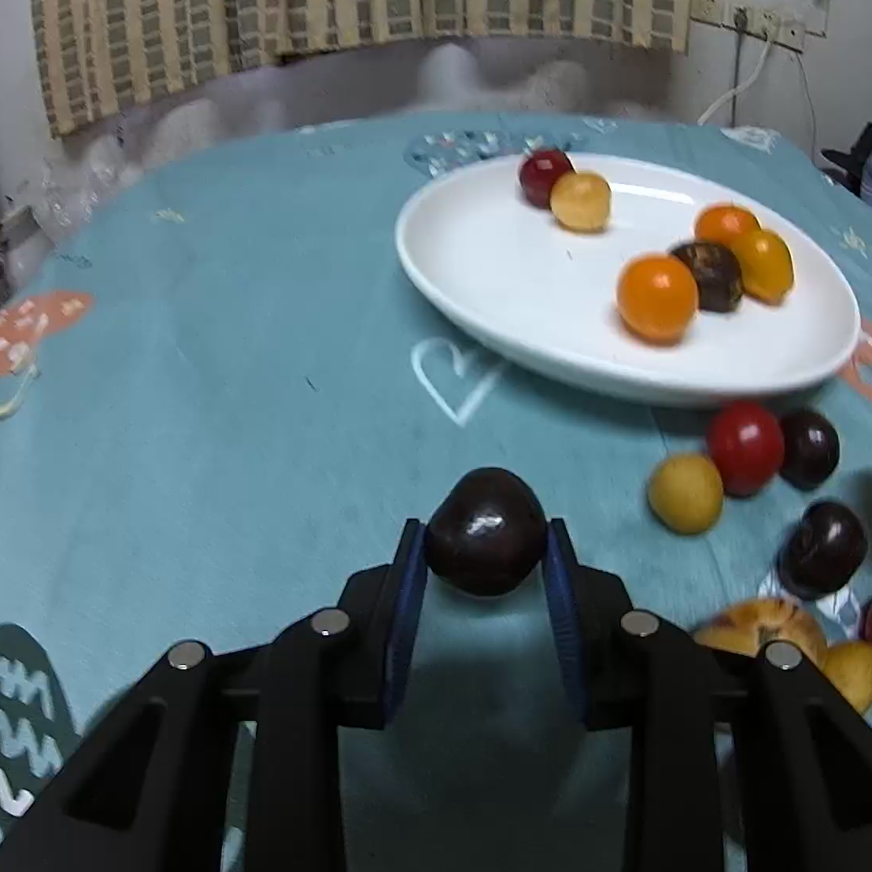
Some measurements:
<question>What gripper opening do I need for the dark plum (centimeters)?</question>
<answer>2.8 centimeters.</answer>
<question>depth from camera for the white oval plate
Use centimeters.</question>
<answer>24.9 centimeters.</answer>
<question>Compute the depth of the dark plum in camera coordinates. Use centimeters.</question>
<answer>11.0 centimeters.</answer>
